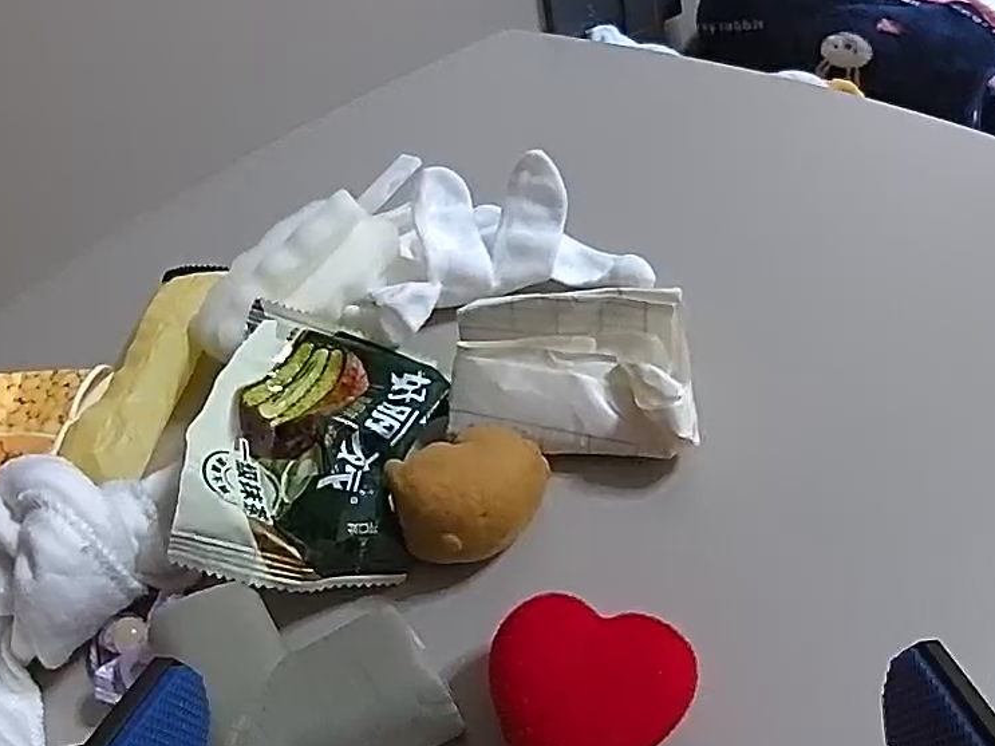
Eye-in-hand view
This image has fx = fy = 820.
Q1. Suppose the brown plush is rotated so it points at the green snack packet at column 311, row 465. Does it then point left or right in the camera's view?
A: left
B: right
A1. A: left

Q2. Which direction, left or right, must x grow across the image so that the brown plush gets a larger x than the green snack packet at column 311, row 465?
A: left
B: right
A2. B: right

Q3. Would it be wrong to call the green snack packet at column 311, row 465 the smaller one compared with the brown plush?
A: no
B: yes
A3. B: yes

Q4. If one were laid flat on top of the other, which could end up completely hidden from above, the brown plush or the green snack packet at column 311, row 465?
A: the brown plush
B: the green snack packet
A4. A: the brown plush

